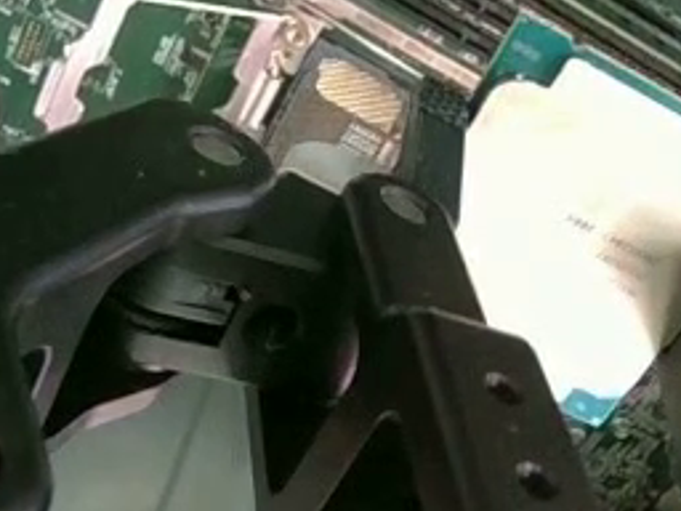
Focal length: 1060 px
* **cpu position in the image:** 618,235
